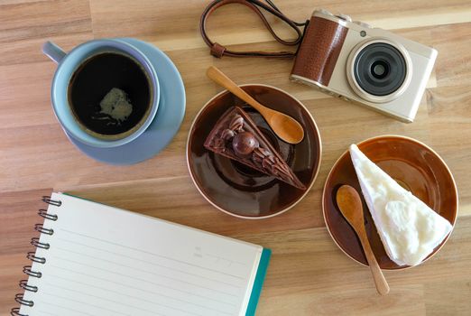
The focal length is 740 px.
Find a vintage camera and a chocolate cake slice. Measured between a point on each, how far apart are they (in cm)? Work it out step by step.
Vintage camera: pixel (363, 64), depth ≈ 65.5 cm
Chocolate cake slice: pixel (248, 146), depth ≈ 63.5 cm
Gap across the image ≈ 12.6 cm
Depth gap = 65.5 − 63.5 = 2.0 cm
Distance = √(gap across the image² + depth gap²) = √(12.6² + 2.0²) = 12.8 cm
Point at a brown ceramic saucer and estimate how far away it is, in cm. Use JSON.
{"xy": [242, 178], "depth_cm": 67.5}
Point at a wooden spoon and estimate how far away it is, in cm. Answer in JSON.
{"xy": [357, 224], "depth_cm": 66.6}
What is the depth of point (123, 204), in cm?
69.9
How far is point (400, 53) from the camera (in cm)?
65.2
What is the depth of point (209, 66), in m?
0.689
